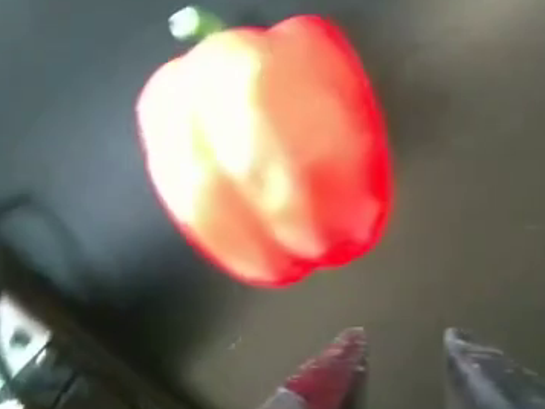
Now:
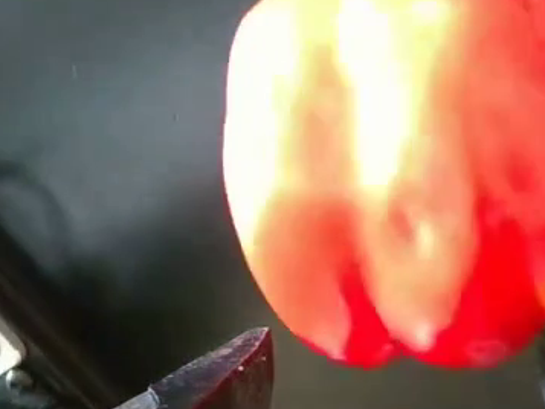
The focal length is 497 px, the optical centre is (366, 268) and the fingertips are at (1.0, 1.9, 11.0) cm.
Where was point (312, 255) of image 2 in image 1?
[223, 216]
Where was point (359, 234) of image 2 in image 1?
[241, 194]
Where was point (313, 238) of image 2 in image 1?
[219, 205]
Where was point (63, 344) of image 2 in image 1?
[87, 336]
